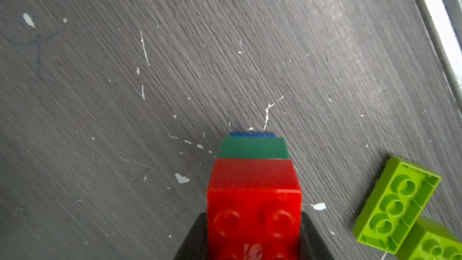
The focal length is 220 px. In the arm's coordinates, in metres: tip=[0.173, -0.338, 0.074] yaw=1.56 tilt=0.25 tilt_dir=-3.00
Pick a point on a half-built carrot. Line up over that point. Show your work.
Half-built carrot: at (253, 182)
Spot straight below the gripper: (248, 226)
Gap right in the picture ≈ 0.002 m
Gap up in the picture ≈ 0.030 m
Picture right, in the arm's axes = (cos(yaw), sin(yaw)) = (cos(1.56), sin(1.56)) = (0.011, 1.000)
Picture up, in the arm's axes = (-sin(yaw), cos(yaw)) = (-1.000, 0.011)
Move = gap right * picture right + gap up * picture up = 0.002 * (0.011, 1.000) + 0.030 * (-1.000, 0.011) = (-0.030, 0.002) m
Target = tip + move = (0.173, -0.338) + (-0.030, 0.002) = (0.143, -0.336) m
Distance to move = sqrt((-0.030)^2 + 0.002^2) = 0.030 m
Lined up already (within 0.02 m)? 0.030 >= 0.02, so no
